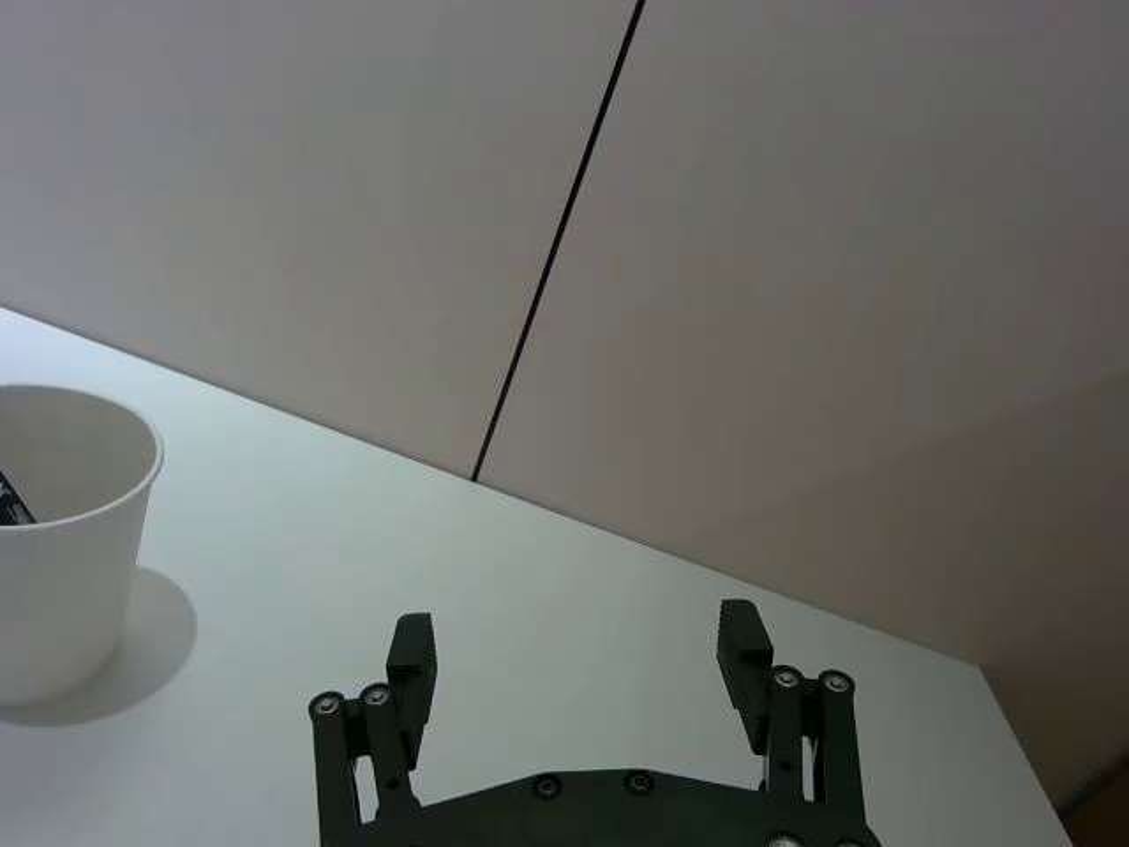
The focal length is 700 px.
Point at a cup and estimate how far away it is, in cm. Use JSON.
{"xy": [62, 532], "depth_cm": 23.9}
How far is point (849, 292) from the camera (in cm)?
42.9
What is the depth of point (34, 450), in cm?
29.4
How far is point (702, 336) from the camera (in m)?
0.455
